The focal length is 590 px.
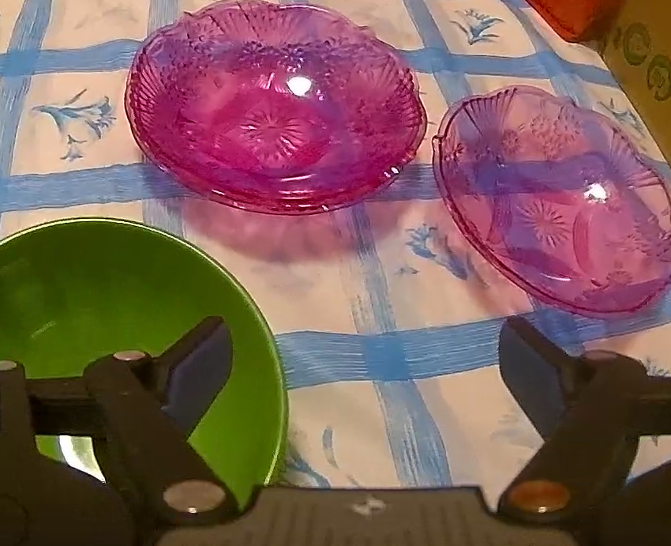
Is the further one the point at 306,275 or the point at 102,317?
the point at 306,275

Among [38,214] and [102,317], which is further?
[38,214]

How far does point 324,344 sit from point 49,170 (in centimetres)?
19.8

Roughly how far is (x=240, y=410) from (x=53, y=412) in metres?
0.146

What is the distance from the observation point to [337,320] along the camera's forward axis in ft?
1.051

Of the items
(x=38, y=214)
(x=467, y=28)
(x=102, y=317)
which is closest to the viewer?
(x=102, y=317)

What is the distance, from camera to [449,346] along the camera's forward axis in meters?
0.324

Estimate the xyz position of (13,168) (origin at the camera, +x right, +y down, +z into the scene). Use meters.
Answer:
(-0.202, -0.058, 0.325)

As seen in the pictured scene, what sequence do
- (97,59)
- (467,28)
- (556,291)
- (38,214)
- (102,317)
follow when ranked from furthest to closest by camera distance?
(467,28) → (97,59) → (556,291) → (38,214) → (102,317)

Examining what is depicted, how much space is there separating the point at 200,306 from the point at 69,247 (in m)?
0.063

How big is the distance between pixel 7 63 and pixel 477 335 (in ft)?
1.225

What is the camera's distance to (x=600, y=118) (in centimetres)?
39.8

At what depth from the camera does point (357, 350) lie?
31.3cm

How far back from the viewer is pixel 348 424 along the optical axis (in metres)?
0.288

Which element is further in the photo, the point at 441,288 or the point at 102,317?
the point at 441,288

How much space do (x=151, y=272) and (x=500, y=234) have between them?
0.225 m

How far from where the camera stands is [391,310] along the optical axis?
0.329 m

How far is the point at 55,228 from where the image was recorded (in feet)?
0.747

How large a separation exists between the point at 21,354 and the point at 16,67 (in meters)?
0.237

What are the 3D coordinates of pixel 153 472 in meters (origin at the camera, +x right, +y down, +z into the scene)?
(-0.023, 0.026, 0.070)

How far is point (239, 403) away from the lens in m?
0.237

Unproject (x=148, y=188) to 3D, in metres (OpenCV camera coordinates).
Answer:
(-0.112, -0.048, 0.335)

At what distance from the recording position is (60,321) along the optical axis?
25.2 centimetres
